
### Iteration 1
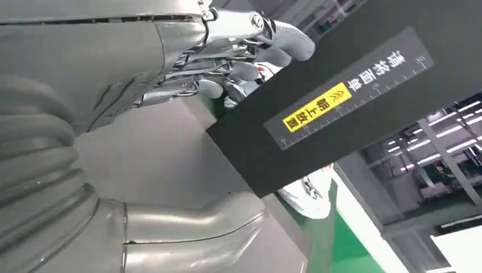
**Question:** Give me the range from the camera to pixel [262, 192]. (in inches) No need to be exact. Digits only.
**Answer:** 16


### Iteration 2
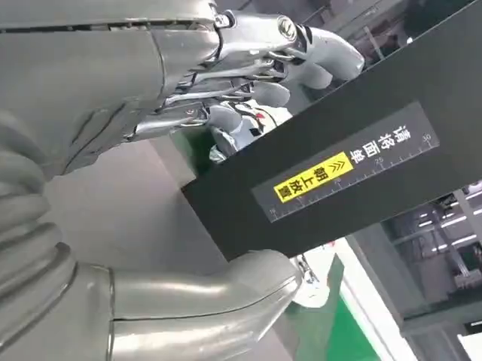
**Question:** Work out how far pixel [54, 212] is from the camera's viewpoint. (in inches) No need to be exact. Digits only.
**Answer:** 11

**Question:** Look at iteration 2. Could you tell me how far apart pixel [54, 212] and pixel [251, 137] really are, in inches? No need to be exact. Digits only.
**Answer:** 14


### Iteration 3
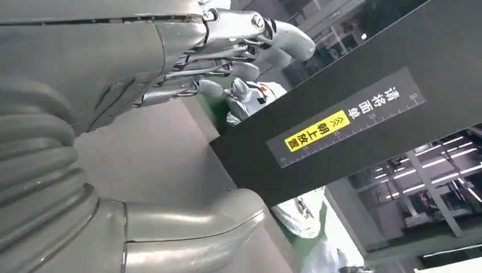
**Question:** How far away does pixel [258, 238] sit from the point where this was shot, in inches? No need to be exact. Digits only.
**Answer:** 16

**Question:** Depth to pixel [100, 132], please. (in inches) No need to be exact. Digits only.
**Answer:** 10

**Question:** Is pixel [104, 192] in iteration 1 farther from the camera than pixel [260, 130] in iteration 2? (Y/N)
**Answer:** N

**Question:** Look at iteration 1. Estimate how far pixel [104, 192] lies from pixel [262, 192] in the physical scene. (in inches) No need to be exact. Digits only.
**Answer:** 10

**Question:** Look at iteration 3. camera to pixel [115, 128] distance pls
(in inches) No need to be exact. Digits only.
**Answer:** 11

